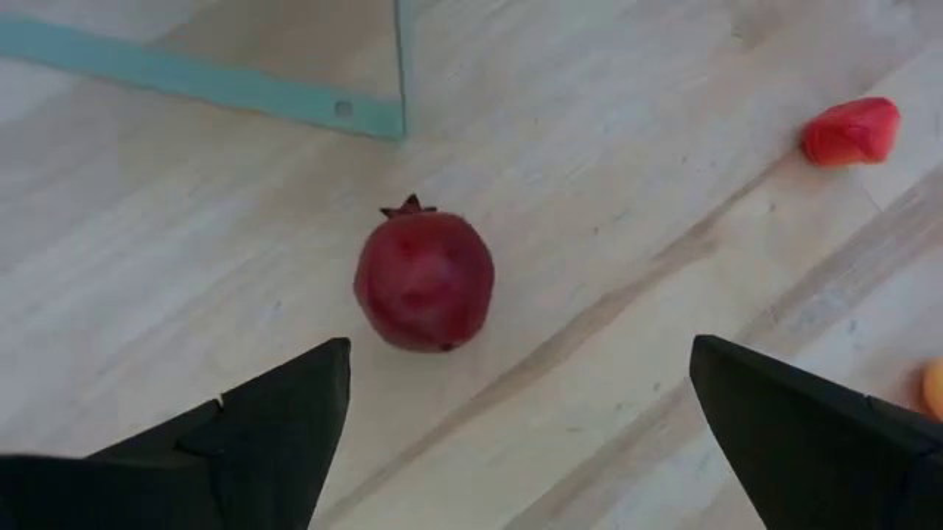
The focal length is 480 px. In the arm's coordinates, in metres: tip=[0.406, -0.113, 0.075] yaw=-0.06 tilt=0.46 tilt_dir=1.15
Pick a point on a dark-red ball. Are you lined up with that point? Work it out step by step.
Dark-red ball: at (425, 280)
Spot straight below the gripper: (478, 339)
Gap right in the image ≈ -0.018 m
Gap up in the image ≈ 0.019 m
Image right, in the arm's axes = (cos(yaw), sin(yaw)) = (cos(-0.06), sin(-0.06)) = (0.998, -0.060)
Image up, in the arm's axes = (-sin(yaw), cos(yaw)) = (0.060, 0.998)
Move = gap right · image right + gap up · image up = -0.018 · (0.998, -0.060) + 0.019 · (0.060, 0.998) = (-0.017, 0.020) m
Goal = tip + move = (0.406, -0.113) + (-0.017, 0.020) = (0.389, -0.093) m
Distance to move = √((-0.017)² + 0.020²) = 0.026 m
Lined up (within 0.02 m)? 0.026 ≥ 0.02, so no
